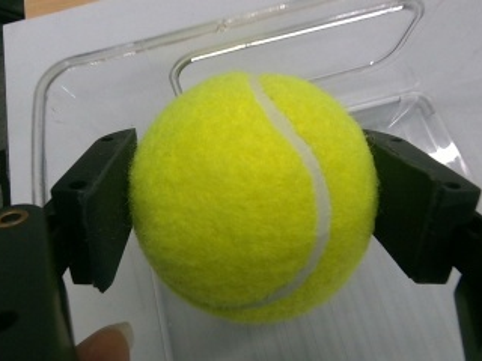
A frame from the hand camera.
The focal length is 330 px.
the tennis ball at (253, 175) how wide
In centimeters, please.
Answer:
6.6
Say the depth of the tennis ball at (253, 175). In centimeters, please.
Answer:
7.4
